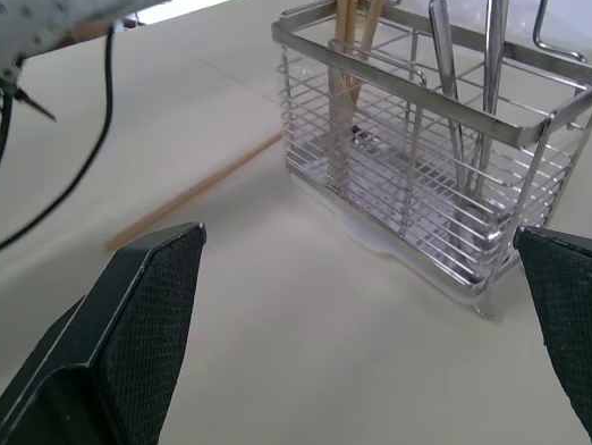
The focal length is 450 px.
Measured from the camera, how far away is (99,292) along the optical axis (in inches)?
2.65

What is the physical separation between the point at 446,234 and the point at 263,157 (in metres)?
0.198

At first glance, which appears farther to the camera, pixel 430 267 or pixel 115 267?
pixel 430 267

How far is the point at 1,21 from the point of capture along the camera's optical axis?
24.0 centimetres

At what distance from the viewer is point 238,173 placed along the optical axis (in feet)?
1.380

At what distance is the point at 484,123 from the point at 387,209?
0.439 ft

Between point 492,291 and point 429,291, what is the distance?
4.2 cm

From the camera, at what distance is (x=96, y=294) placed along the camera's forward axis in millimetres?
67

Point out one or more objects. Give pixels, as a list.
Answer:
- rectangular silver wire-mesh basket (446,157)

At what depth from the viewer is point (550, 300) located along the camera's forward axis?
0.291ft

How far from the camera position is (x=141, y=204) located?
15.43 inches

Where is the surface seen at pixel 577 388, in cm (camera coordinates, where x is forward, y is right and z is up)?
(7.9, 5.0, -2.9)

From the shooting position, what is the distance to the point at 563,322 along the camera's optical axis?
3.30 inches

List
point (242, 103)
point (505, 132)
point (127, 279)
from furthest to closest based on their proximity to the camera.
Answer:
point (242, 103)
point (505, 132)
point (127, 279)

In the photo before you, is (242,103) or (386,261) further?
(242,103)

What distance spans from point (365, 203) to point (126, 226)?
19.8cm

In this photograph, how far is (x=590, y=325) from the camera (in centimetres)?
7.5

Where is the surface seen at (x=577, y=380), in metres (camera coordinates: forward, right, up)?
(0.079, 0.050, -0.028)
